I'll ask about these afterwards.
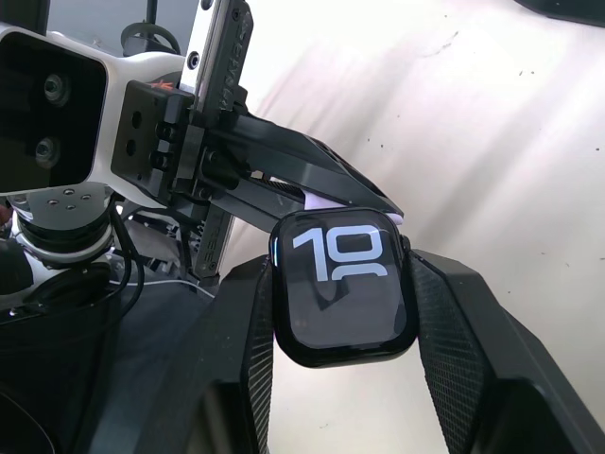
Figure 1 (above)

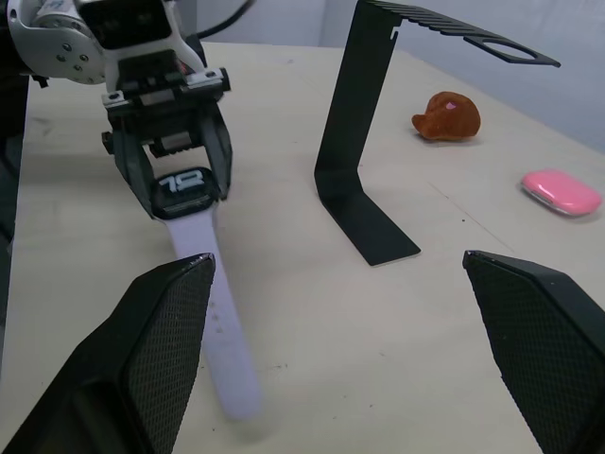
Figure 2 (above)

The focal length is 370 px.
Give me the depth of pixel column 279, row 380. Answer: around 216mm
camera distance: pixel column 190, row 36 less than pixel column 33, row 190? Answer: yes
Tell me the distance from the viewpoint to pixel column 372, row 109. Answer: around 339mm
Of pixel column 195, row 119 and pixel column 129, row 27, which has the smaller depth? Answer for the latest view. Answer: pixel column 129, row 27
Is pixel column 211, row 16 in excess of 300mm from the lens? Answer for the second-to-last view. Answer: no
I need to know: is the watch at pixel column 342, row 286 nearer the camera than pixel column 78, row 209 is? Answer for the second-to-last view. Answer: yes
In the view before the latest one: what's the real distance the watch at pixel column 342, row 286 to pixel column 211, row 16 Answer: around 101mm
